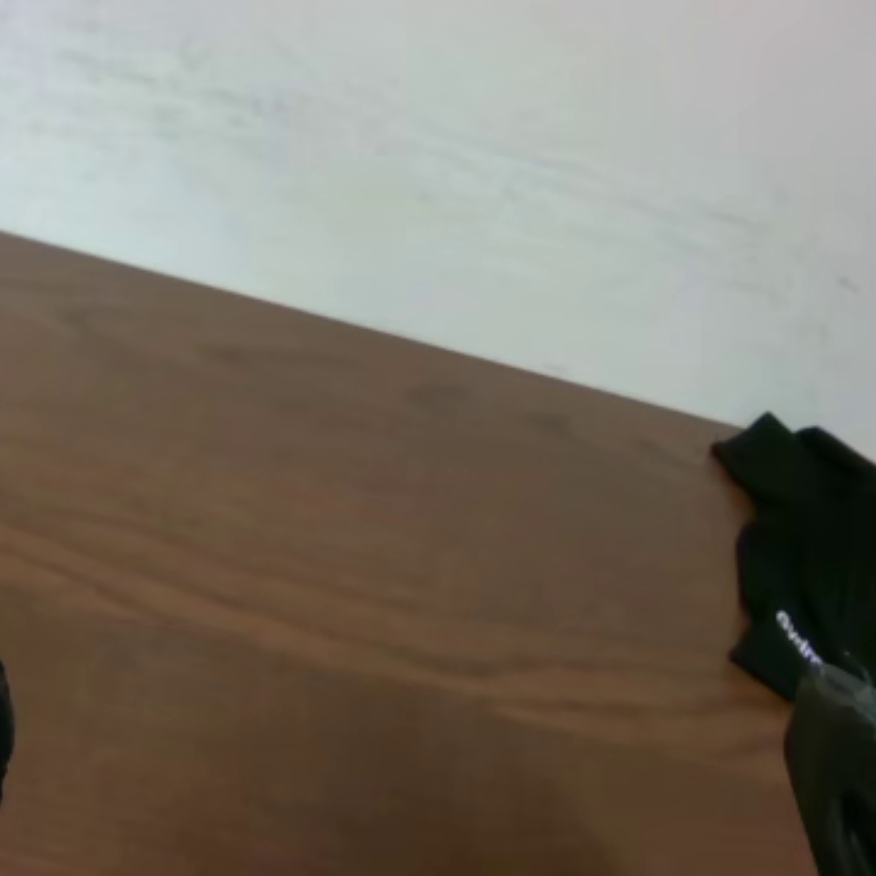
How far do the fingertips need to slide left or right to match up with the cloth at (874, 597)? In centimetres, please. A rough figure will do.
right 26
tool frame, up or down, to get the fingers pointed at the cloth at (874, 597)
down
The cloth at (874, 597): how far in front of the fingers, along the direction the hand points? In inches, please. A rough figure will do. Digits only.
11
